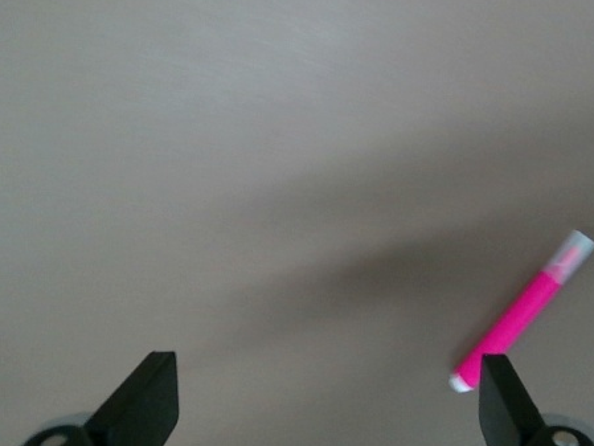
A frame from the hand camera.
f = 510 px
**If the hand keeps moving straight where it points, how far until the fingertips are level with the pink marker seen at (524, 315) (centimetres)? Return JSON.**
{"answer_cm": 16.8}

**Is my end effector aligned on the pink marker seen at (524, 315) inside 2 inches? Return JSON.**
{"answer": false}

